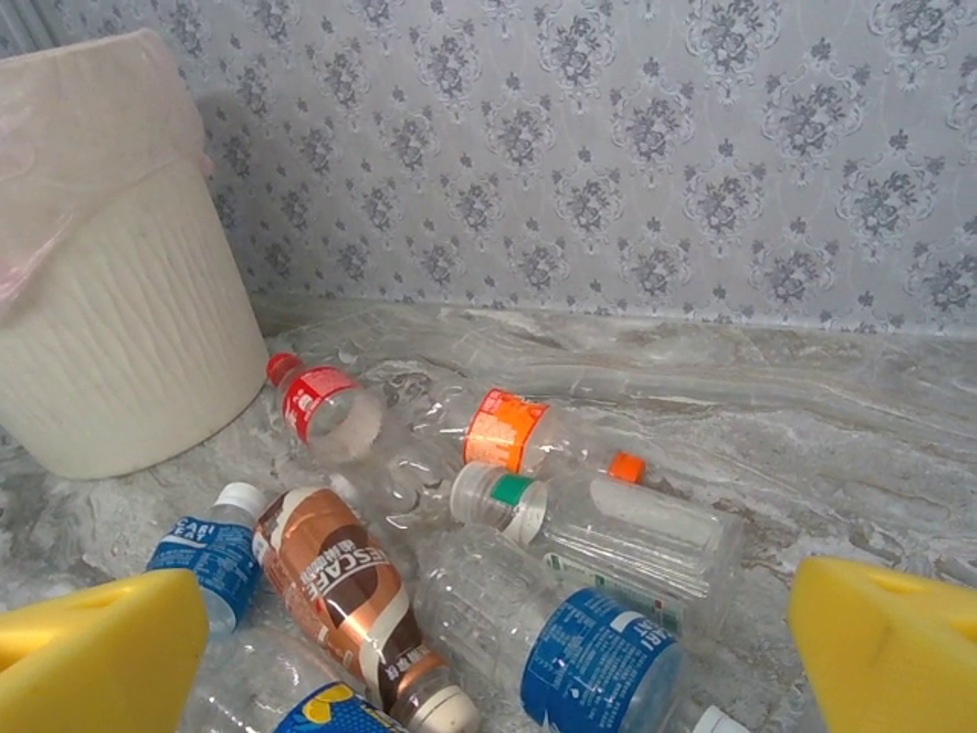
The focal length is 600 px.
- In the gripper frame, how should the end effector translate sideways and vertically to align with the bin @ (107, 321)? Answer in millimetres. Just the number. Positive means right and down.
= [-277, 81]
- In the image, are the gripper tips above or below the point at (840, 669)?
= Above.
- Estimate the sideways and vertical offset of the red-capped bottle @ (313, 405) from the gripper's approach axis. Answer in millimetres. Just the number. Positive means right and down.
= [-128, 137]
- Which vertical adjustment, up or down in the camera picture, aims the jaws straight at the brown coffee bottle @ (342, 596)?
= down
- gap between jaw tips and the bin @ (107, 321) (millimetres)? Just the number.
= 440
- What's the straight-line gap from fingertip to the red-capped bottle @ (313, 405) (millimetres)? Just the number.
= 362
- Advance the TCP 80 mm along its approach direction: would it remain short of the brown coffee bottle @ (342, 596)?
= Yep.
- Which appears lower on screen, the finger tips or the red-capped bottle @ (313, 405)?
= The finger tips.
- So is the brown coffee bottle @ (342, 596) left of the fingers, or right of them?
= left
